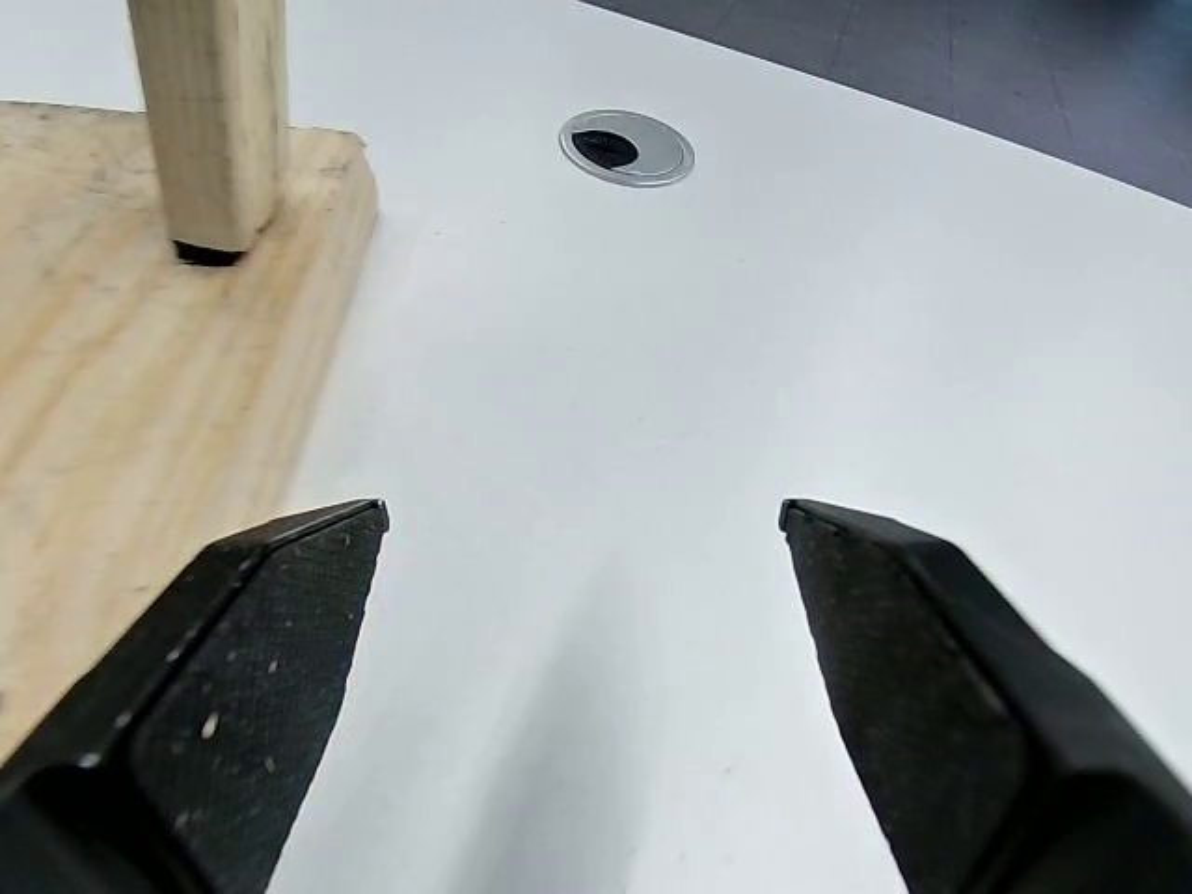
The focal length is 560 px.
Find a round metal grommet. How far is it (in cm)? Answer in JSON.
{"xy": [623, 148], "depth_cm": 25.4}
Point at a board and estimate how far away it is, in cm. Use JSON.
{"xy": [159, 377], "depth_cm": 12.8}
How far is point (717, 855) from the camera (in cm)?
11.3
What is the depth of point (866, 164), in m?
0.27
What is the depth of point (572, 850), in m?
0.11
